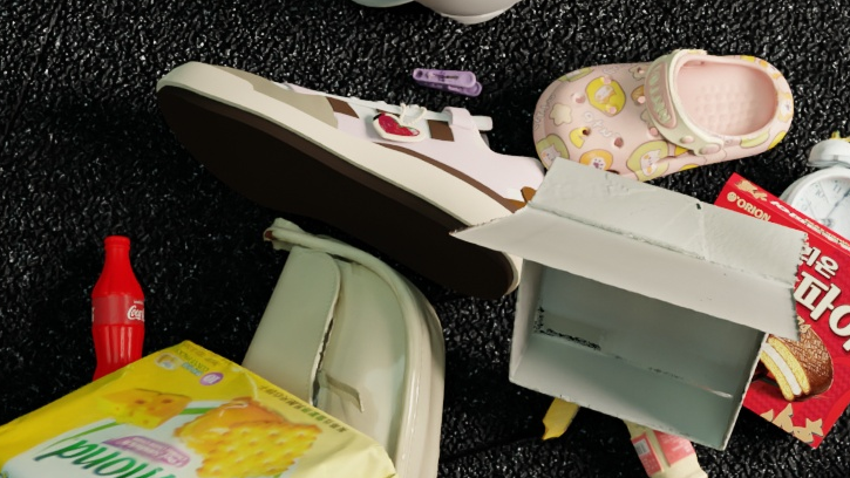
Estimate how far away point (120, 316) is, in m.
0.78
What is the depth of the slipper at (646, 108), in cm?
77.6
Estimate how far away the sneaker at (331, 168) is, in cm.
78.2
